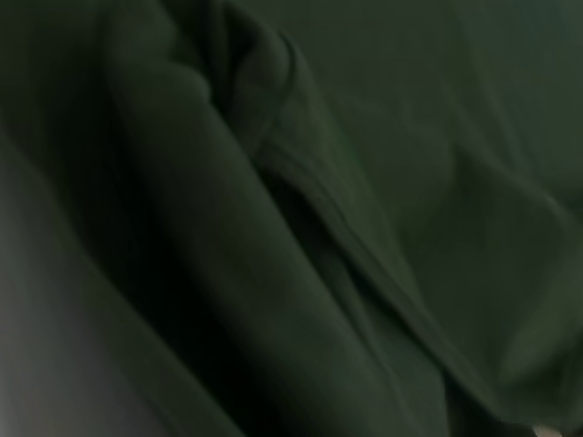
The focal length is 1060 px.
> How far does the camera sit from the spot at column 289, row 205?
30.7 cm
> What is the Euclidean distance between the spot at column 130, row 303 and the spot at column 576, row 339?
19.8 cm
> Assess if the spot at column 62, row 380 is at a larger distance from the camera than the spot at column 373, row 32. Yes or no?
No
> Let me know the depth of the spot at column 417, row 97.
39.5 cm
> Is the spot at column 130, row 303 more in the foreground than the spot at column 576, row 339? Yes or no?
Yes
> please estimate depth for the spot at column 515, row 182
40.8 cm
